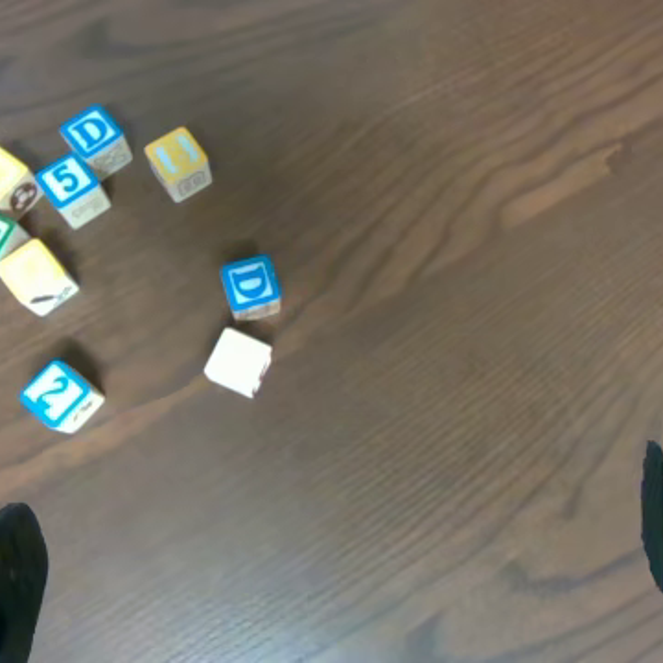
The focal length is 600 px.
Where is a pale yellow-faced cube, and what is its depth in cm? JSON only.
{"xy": [179, 164], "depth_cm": 39.0}
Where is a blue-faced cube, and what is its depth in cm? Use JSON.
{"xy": [61, 396], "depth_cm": 34.3}
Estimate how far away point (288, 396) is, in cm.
38.5
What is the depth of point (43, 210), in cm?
40.6
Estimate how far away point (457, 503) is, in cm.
37.4
